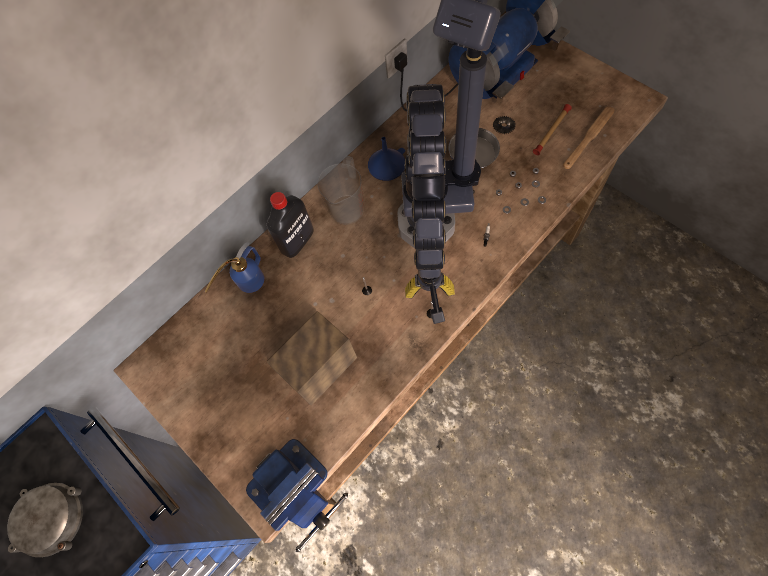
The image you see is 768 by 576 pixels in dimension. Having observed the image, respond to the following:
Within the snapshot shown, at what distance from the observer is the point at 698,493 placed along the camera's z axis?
2.026 metres

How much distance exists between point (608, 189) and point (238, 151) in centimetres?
189.3

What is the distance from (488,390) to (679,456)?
75.0cm

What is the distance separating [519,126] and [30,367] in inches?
57.51

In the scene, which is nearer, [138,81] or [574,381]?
[138,81]

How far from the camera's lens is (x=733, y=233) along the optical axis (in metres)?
2.262

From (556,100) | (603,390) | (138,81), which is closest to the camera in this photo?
(138,81)

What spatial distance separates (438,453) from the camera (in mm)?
2156

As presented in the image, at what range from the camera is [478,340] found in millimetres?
2327

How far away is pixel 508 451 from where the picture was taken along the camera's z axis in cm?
213.9

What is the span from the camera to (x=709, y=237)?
93.42 inches

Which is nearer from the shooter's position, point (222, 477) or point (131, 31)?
point (131, 31)

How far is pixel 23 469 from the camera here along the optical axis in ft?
4.253

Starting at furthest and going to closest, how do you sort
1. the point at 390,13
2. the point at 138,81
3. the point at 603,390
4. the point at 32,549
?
the point at 603,390, the point at 390,13, the point at 32,549, the point at 138,81

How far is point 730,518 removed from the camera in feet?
6.513

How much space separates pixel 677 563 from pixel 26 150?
2287 millimetres

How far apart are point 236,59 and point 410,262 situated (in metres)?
0.677

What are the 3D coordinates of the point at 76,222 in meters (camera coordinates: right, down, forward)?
(-0.612, -0.130, 1.086)

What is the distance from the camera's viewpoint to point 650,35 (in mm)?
1886

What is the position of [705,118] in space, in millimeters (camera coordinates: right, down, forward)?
(1160, -611, 1968)

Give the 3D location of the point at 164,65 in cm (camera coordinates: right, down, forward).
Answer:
(-40.9, -41.5, 101.8)

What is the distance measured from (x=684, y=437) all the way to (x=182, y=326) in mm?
1879

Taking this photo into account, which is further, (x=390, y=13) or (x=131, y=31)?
(x=390, y=13)
